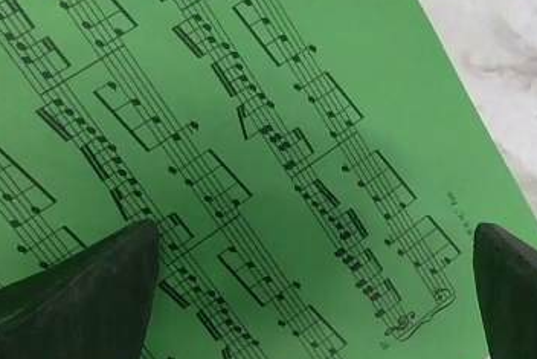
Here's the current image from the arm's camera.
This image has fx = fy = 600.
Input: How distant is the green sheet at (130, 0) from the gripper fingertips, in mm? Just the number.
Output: 74
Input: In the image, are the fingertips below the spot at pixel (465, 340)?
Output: no
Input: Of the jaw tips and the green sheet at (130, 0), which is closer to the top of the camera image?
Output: the green sheet at (130, 0)
